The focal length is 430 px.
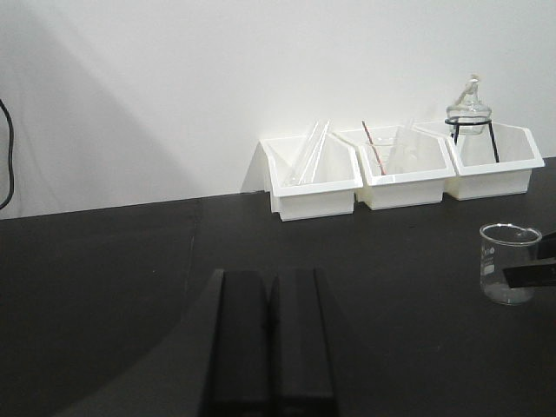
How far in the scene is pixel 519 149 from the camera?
78.6 centimetres

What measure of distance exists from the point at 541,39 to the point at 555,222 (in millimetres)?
485

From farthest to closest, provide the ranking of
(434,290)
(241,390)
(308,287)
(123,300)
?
(123,300) → (434,290) → (308,287) → (241,390)

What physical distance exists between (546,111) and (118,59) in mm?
928

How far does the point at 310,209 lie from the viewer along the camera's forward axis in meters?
0.746

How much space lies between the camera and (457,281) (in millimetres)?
516

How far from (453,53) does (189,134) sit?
1.903ft

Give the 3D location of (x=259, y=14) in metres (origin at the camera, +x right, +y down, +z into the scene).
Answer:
(-0.017, -0.345, 0.844)

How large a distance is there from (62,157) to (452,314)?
76.8 cm

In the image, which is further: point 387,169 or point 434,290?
point 387,169

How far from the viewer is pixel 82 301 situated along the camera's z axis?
543mm

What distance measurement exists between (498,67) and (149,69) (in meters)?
0.732

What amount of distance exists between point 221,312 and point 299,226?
2.060ft

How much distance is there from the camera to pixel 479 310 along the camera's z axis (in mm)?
454

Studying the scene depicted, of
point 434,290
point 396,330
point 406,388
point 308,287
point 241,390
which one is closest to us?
point 241,390

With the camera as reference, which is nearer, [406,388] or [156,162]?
[406,388]

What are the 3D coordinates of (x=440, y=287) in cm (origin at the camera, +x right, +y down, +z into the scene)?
(20.0, 11.4, 50.4)

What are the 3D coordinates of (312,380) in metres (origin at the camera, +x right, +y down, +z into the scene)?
(0.008, 0.033, 0.075)

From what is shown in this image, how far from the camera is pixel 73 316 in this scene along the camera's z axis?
50.9cm

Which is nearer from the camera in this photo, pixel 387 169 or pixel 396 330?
pixel 396 330

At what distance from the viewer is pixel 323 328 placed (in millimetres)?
90

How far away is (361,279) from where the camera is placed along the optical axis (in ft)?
1.762

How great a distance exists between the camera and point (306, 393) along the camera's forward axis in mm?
72
